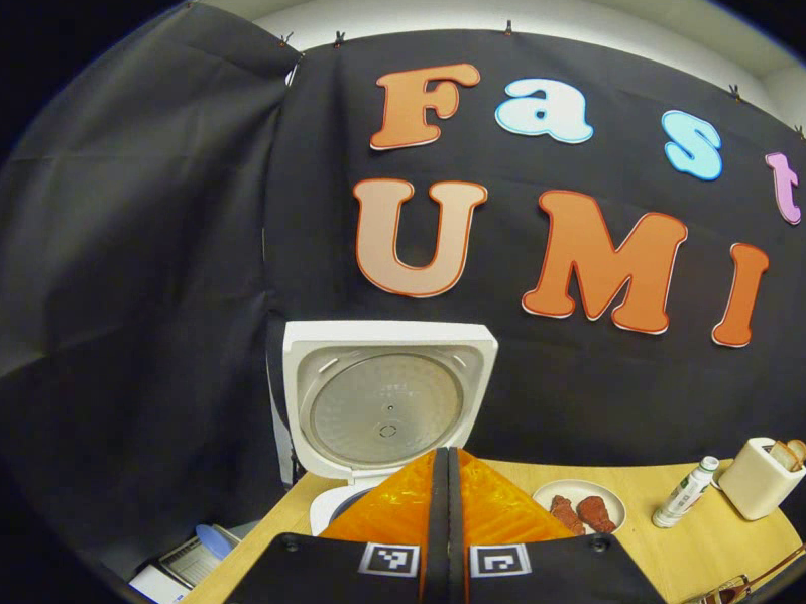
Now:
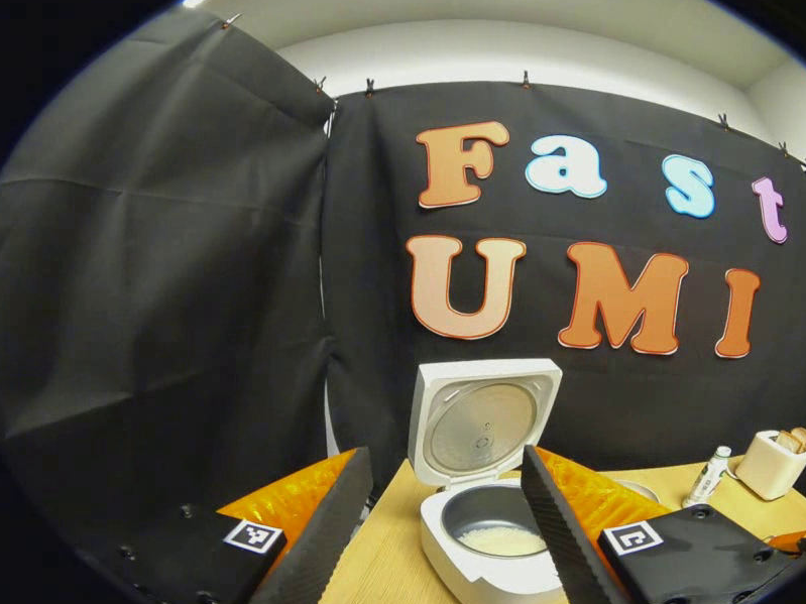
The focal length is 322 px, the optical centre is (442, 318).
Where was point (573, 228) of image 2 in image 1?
[549, 175]
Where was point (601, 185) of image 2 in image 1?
[586, 130]
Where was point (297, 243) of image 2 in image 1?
[238, 192]
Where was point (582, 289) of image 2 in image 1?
[555, 246]
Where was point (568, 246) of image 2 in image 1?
[540, 194]
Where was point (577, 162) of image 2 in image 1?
[559, 106]
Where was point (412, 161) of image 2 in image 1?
[369, 105]
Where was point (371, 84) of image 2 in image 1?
[341, 36]
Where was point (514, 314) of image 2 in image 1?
[470, 270]
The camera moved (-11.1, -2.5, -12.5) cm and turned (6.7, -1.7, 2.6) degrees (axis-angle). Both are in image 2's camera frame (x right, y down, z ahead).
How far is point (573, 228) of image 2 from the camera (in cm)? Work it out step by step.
Same point in image 1: (549, 175)
Lens distortion: too large to triangulate
Estimated depth ≈ 79.6 cm
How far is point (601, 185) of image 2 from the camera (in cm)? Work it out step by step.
Same point in image 1: (586, 130)
Lens distortion: too large to triangulate
Estimated depth ≈ 76.8 cm
